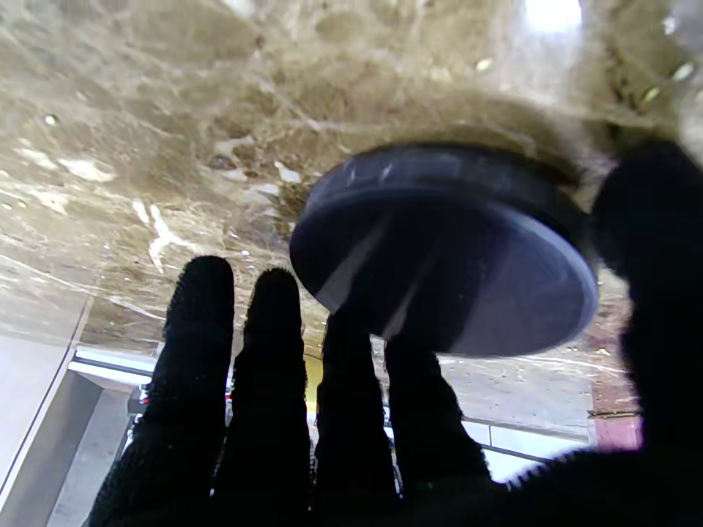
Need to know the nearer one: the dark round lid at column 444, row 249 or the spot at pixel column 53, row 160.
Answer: The closer one is the dark round lid at column 444, row 249.
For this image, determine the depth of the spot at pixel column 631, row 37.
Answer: Its depth is about 2.6 in.
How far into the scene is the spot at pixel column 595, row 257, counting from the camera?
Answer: That's 3.8 in.
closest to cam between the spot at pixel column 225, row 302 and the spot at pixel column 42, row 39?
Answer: The spot at pixel column 42, row 39 is closest.
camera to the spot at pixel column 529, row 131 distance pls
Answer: About 3.4 in.
